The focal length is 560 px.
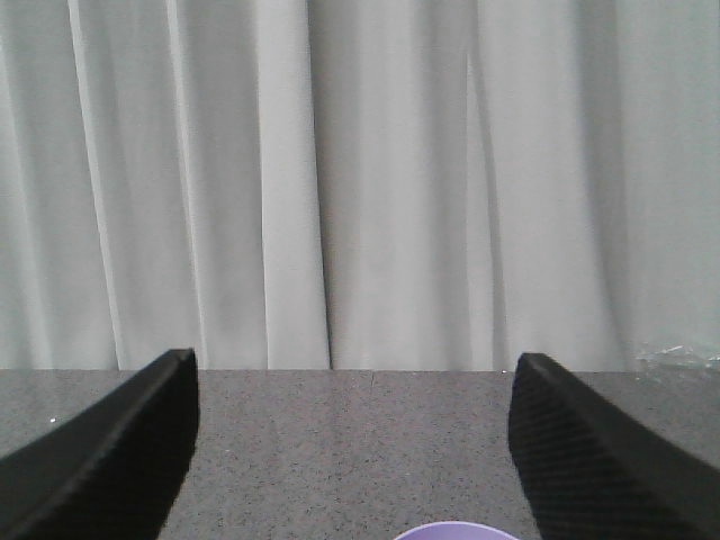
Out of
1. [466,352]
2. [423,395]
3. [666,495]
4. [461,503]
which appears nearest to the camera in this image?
[666,495]

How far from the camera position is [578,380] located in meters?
0.104

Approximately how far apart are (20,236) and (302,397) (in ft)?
1.561

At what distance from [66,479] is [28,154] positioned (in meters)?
0.854

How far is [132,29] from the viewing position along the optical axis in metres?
0.751

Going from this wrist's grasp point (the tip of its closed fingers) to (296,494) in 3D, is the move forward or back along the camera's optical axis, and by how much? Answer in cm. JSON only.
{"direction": "forward", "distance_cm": 43.1}

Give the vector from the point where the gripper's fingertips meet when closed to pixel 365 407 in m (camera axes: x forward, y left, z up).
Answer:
(0.582, -0.010, -0.167)

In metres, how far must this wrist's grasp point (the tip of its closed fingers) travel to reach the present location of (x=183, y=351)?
0.037

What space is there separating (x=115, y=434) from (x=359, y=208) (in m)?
0.714

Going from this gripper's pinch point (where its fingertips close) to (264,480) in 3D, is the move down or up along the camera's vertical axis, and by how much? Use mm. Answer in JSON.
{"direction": "down", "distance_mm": 206}

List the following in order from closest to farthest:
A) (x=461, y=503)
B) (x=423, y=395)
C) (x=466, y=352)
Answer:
(x=461, y=503), (x=423, y=395), (x=466, y=352)

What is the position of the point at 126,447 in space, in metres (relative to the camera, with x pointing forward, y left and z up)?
(0.083, 0.034, -0.029)

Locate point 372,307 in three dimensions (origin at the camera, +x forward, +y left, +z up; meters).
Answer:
(0.819, -0.024, -0.083)

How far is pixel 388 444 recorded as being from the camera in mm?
622

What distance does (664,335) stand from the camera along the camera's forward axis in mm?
796

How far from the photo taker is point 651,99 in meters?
0.719

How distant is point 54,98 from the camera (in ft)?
2.562

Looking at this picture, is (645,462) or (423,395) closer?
(645,462)

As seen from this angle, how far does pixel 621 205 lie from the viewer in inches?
29.80

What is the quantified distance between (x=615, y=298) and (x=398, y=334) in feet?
1.010

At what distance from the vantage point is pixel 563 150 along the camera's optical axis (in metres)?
0.731

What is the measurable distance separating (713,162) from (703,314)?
8.36 inches

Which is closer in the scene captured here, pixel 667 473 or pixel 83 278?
pixel 667 473

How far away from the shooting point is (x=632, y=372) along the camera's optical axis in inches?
29.44

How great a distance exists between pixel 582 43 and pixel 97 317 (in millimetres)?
776

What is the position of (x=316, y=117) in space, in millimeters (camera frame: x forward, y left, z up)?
(765, 55, 184)
